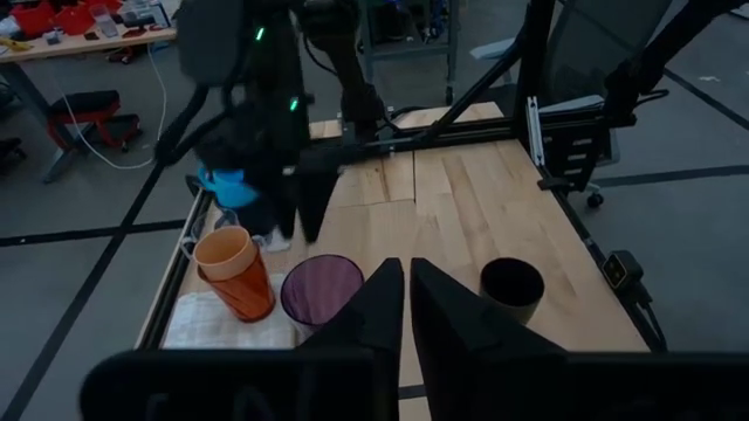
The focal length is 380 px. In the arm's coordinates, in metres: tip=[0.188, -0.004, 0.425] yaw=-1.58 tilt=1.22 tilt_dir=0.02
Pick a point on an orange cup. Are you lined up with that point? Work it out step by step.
Orange cup: pixel (234, 271)
Spot straight below the gripper: below the image
Offset right in the image ~ -0.228 m
Offset up in the image ~ 0.263 m
Image right, in the arm's axes = (cos(yaw), sin(yaw)) = (cos(-1.58), sin(-1.58)) = (-0.009, -1.000)
Image up, in the arm's axes = (-sin(yaw), cos(yaw)) = (1.000, -0.009)
Move = offset right * image right + offset up * image up = -0.228 * (-0.009, -1.000) + 0.263 * (1.000, -0.009) = (0.265, 0.226) m
Target = tip + move = (0.188, -0.004) + (0.265, 0.226) = (0.453, 0.222) m
Distance to move = sqrt(0.265**2 + 0.226**2) = 0.348 m
Lined up (within 0.02 m)? 0.348 >= 0.02, so no
